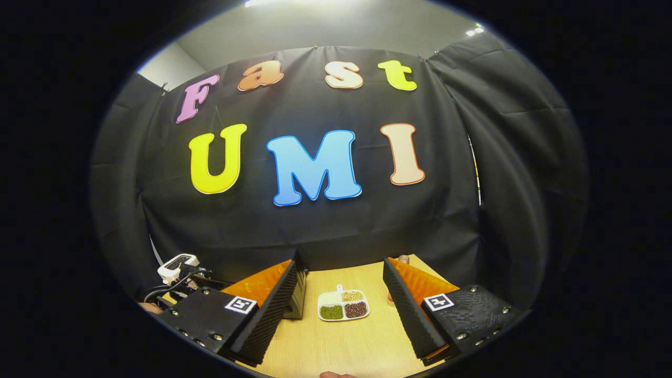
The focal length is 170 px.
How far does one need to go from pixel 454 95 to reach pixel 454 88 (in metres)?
0.051

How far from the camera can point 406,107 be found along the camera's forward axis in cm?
64.4

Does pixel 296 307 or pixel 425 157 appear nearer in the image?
pixel 296 307

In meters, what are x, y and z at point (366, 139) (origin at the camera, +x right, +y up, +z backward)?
(0.116, 0.243, -0.637)

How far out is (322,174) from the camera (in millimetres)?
629

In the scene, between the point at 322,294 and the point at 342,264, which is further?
the point at 342,264

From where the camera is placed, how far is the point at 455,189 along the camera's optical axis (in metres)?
0.668

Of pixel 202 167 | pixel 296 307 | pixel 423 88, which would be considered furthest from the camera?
pixel 423 88

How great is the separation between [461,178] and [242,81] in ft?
3.992

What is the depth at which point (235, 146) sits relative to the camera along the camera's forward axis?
57.9 centimetres

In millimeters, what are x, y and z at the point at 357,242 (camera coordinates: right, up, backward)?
(83, -235, -665)

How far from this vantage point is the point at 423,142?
0.660m

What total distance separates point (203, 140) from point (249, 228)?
510 millimetres

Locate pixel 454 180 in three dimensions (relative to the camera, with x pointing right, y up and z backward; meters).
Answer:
(0.562, 0.065, -0.665)

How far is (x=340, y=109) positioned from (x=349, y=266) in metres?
0.759

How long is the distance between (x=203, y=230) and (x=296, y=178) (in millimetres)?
531

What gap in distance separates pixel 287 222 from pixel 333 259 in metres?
0.259

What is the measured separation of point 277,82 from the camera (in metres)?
0.577

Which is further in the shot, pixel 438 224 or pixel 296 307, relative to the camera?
pixel 438 224

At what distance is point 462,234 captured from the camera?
67.9 cm

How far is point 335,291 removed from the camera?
508mm

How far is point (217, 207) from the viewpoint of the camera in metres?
0.590

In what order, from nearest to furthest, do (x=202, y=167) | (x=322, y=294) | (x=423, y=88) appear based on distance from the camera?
(x=322, y=294), (x=202, y=167), (x=423, y=88)
